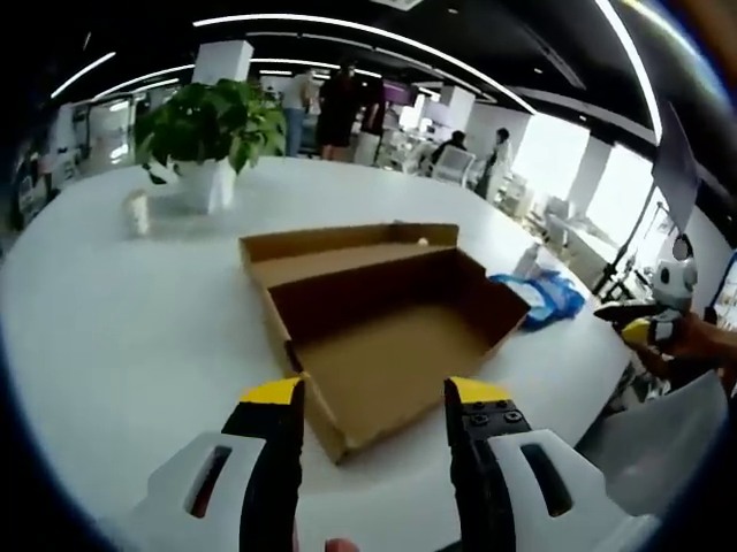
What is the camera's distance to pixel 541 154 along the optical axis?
4.001m

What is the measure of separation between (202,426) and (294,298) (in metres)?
0.168

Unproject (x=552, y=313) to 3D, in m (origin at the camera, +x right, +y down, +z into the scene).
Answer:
(0.360, 0.080, 0.402)

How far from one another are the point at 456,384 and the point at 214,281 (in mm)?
342

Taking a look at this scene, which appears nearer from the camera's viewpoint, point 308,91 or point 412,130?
point 308,91

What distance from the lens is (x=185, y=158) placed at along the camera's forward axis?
0.314 metres

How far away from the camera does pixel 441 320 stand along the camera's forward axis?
13.76 inches

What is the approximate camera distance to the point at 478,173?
3341 millimetres

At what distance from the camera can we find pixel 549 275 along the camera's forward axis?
49.3 centimetres

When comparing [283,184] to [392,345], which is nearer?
[392,345]

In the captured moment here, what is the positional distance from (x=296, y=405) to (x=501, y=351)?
34.0cm

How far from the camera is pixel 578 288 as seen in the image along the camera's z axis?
629 millimetres

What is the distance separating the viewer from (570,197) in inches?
139.47

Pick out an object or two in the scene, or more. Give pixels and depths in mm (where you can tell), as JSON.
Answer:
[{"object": "potted plant", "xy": [207, 132], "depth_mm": 304}, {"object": "round white table", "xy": [127, 322]}, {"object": "blue pack", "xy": [541, 293], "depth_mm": 446}, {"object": "brown cardboard shoe box", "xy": [392, 334], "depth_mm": 308}]

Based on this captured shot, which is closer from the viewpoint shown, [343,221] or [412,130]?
[343,221]

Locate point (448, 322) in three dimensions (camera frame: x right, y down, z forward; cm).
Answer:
(10.7, 7.2, 34.9)

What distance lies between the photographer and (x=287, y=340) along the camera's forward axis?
167 mm

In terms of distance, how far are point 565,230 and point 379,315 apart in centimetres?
376.0
